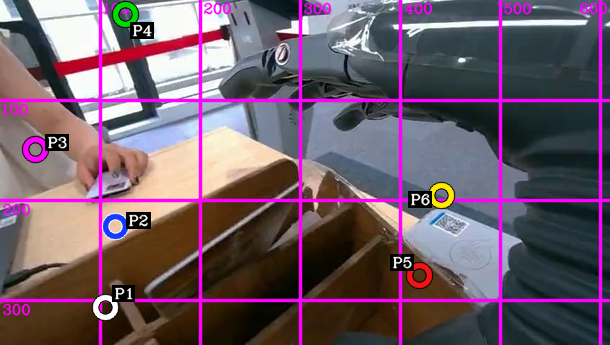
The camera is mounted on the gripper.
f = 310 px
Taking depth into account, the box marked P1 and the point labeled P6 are 1.700 meters apart.
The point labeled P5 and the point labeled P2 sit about 0.367 meters from each other.
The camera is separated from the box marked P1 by 0.122 meters.
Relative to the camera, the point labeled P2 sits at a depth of 0.376 meters.
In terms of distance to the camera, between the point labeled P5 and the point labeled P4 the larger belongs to the point labeled P4.
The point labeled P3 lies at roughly 0.692 meters from the camera.
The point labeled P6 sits 1.623 meters from the camera.
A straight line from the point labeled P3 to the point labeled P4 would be 2.830 meters long.
